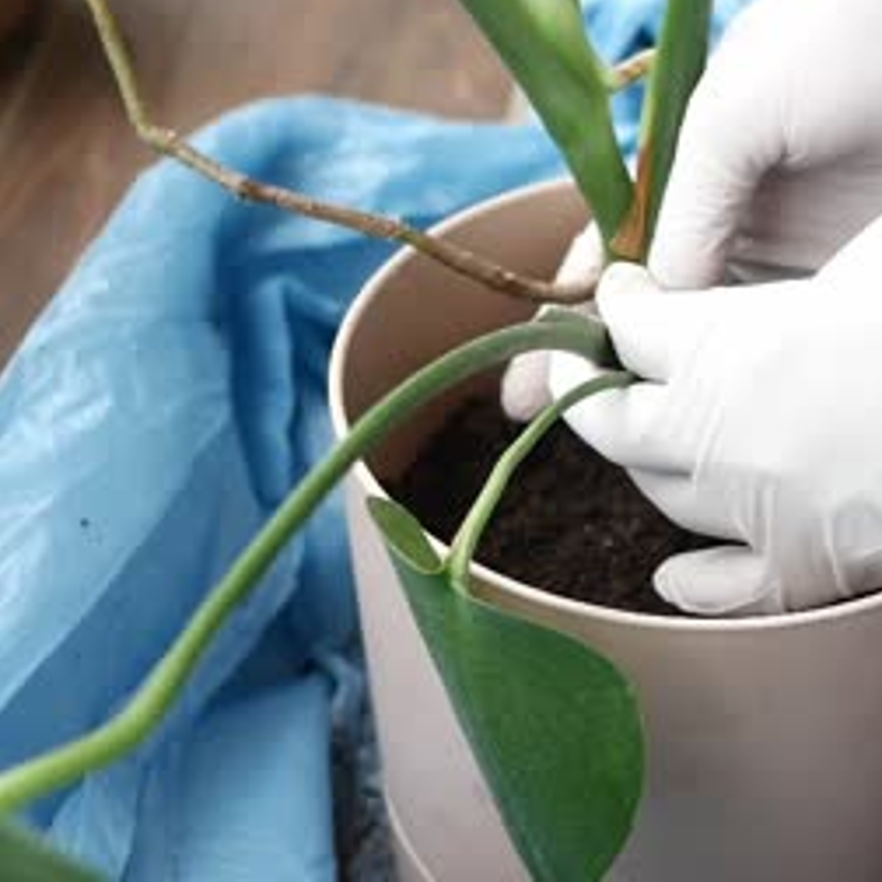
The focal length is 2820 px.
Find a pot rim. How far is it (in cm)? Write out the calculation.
Location: (533, 593)
Edge pixels: (358, 299), (792, 628)
Span in pixels = sqrt((792 - 358)^2 + (628 - 299)^2) = 545 px
Actual span: about 15.4 cm
Depth = focal length * actual span / span in pixels = 2820 * 15.4 / 545 = 79.7 cm
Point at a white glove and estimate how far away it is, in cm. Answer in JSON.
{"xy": [845, 411], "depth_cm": 75.2}
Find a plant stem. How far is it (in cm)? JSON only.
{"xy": [267, 547], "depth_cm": 65.2}
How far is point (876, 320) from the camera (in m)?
0.745
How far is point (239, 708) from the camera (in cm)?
96.4
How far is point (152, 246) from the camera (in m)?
0.963
